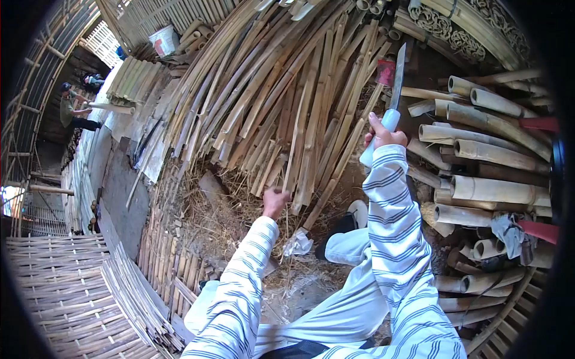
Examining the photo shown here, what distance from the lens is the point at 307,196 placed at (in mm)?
716

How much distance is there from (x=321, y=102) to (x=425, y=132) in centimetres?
40.6

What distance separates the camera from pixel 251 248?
0.429 meters

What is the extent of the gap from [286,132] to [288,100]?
0.420 feet

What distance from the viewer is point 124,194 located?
1.310 m

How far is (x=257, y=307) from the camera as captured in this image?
0.315 meters

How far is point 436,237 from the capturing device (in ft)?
1.855

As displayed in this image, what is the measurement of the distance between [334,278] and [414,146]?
0.673 metres

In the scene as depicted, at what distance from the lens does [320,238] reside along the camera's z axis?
30.65 inches

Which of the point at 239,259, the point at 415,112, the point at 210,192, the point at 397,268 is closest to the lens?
the point at 397,268

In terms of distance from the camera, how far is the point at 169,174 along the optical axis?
3.902 feet

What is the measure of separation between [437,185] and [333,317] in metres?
0.630

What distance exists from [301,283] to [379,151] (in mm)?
761

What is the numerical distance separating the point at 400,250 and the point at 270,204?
0.391 meters

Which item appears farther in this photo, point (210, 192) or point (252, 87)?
point (210, 192)

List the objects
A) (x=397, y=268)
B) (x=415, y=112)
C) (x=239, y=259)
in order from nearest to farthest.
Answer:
(x=397, y=268) < (x=239, y=259) < (x=415, y=112)

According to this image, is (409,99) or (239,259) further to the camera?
(409,99)

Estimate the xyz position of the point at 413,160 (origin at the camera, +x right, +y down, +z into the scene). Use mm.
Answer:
(564, -83, 640)

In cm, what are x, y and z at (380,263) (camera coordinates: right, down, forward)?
(19.2, 16.4, 29.6)

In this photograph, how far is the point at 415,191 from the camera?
0.633m

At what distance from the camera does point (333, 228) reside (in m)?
0.751

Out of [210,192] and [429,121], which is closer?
[429,121]

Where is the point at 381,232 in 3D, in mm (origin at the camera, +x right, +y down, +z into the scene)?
(188, 98, 300)
